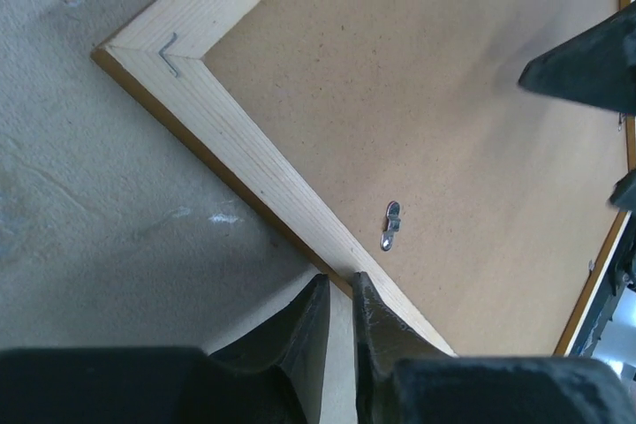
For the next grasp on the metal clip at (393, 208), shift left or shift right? right
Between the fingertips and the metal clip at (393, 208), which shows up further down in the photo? the fingertips
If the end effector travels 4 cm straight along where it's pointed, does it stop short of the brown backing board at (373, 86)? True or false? true
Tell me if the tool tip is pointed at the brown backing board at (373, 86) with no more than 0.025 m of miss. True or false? false
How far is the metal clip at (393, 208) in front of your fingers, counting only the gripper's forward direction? approx. 0.040 m
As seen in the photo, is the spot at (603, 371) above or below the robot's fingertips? below
